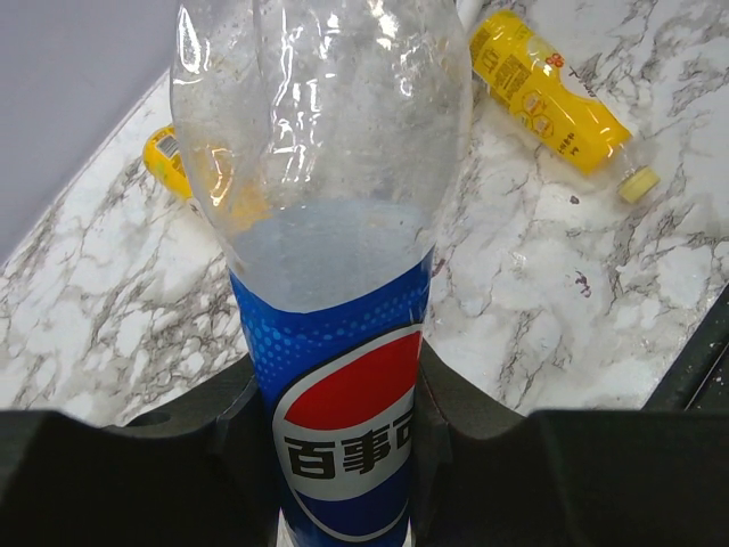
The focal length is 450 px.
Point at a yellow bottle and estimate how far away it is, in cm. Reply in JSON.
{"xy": [530, 79], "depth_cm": 39.9}
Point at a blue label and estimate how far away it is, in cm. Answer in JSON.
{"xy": [335, 367], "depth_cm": 8.1}
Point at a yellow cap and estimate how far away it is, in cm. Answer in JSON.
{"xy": [636, 185], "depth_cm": 37.8}
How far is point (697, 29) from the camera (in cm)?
43.8
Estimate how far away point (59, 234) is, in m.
0.598
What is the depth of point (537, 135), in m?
0.423
